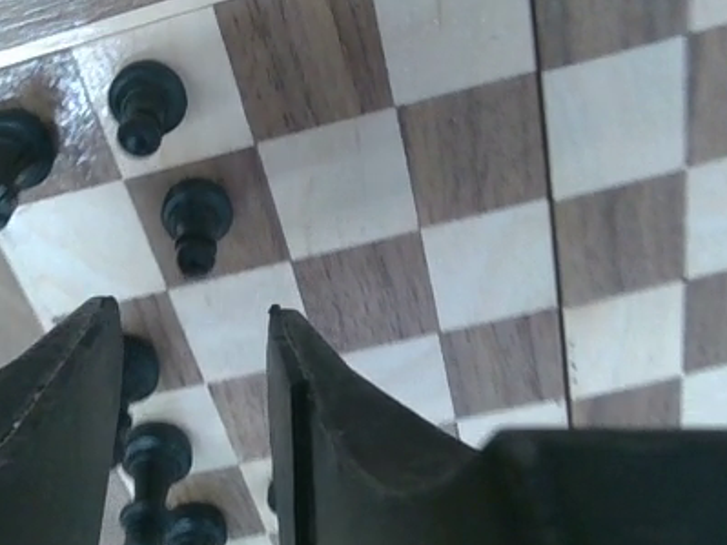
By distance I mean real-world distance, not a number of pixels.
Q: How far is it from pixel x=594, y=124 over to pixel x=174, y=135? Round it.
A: My estimate is 9 cm.
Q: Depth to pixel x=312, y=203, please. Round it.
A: Close to 17 cm.
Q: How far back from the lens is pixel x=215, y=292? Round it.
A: Maybe 18 cm.
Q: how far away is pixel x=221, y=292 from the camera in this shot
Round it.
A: That's 18 cm.
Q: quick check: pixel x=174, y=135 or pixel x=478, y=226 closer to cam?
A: Pixel x=174, y=135 is nearer.
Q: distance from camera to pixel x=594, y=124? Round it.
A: About 17 cm from the camera.
